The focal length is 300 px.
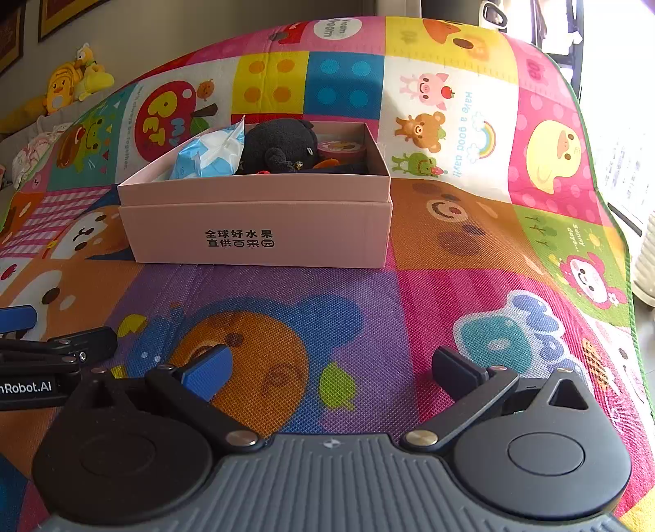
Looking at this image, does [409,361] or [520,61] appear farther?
[520,61]

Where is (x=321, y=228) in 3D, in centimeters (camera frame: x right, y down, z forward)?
(-0.7, -3.0, 19.2)

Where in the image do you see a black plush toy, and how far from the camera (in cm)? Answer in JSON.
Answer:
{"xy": [283, 145], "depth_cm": 25.8}

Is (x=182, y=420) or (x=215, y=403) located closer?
(x=182, y=420)

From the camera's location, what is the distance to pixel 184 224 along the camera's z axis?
190 millimetres

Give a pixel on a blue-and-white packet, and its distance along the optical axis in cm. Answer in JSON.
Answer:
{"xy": [209, 154], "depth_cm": 23.2}

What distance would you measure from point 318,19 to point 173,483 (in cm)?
131.9

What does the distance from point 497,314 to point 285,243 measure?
0.476ft

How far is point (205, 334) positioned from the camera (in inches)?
6.44

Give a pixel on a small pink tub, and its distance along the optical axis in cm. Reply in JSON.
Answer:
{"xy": [342, 148], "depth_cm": 29.9}

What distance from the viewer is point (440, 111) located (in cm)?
34.3

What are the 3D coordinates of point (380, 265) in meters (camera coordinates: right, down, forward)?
(0.034, -0.007, 0.210)

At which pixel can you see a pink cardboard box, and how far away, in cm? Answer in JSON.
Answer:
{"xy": [258, 237], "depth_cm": 19.6}

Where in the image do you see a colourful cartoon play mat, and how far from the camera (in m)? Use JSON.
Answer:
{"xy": [450, 254], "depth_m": 0.225}

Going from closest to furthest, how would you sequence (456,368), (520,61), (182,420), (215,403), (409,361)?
(182,420) → (456,368) → (215,403) → (409,361) → (520,61)

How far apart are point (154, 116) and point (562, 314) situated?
0.540m

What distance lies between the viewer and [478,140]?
1.168 ft

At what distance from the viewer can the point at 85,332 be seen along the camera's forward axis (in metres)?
0.124

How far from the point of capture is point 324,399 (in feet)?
0.443

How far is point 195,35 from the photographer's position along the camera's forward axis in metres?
0.853

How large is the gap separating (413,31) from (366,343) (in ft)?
1.404

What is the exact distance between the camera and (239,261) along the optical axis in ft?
0.688
